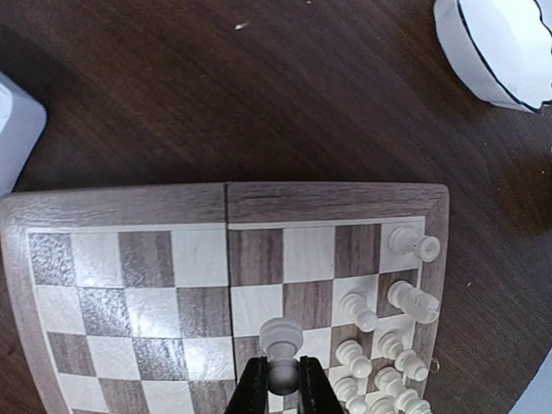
**Point <175, 20> is how far from the camera (centimetres)? Answer in a sentence.**
Relative to the camera, point <175, 20> sits at a depth of 16.6 cm.

**Depth to point <404, 236>, please. In centimetres, please. Answer in a sentence.**
From where the picture was taken, point <404, 236> is about 17.6 cm away.

**Point <373, 34> is how far from the camera (centimetres)? Answer in a sentence.**
From the lens, point <373, 34> is about 19.1 cm away.

**Point <162, 287> to point <180, 39>, how far (centimetres)? Answer in a sentence.**
Point <162, 287> and point <180, 39> sit about 14.9 cm from each other.

**What is the depth separation between point <262, 408> and point <162, 287>, the farther of the two (centimetres)? Answer in a sentence.**
Relative to point <262, 408>, point <162, 287> is further back by 8.4 cm.

